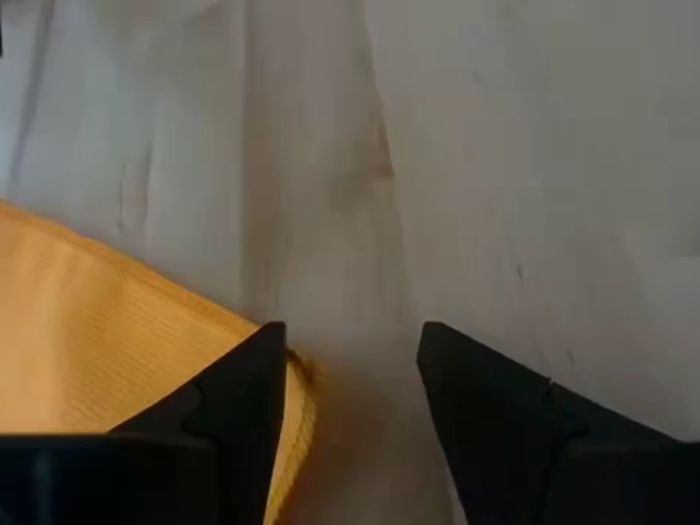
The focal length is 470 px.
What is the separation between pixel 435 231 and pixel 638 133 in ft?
0.159

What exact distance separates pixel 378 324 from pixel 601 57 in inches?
3.29

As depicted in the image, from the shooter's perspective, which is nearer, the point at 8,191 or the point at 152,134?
the point at 152,134

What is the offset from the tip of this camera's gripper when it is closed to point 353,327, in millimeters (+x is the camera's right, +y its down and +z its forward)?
(-3, -4, 7)

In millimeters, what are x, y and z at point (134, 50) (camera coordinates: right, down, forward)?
(-93, -92, 198)

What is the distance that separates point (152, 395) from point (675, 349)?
0.128m

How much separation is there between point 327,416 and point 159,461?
77mm

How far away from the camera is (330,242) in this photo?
12.8 centimetres

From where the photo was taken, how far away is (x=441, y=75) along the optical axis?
0.133 m

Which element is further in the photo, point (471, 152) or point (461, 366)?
point (471, 152)

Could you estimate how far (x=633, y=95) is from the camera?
0.111 meters

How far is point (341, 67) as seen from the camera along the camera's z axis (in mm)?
148

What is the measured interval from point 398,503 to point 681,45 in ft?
0.391

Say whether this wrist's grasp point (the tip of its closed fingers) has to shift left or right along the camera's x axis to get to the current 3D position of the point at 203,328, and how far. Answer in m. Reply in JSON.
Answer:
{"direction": "left", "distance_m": 0.046}

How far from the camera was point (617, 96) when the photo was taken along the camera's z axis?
4.42 inches

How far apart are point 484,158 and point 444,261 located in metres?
0.028

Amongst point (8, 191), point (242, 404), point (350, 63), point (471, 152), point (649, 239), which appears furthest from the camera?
point (8, 191)

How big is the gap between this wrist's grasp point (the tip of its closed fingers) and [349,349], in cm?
0.7

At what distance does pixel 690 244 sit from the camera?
0.097 m

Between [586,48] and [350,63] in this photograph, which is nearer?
[586,48]

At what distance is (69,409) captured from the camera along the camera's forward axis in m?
0.144

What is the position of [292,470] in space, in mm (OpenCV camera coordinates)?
(-14, 49, 111)

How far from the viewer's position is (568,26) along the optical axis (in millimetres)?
123

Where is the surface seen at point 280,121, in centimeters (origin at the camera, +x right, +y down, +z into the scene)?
(-2.2, -4.5, 15.0)

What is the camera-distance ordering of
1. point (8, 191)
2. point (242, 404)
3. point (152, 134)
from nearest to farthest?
point (242, 404) < point (152, 134) < point (8, 191)

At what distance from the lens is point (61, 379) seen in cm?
15.0

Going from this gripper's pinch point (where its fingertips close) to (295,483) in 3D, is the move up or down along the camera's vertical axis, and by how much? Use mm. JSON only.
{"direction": "down", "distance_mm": 32}
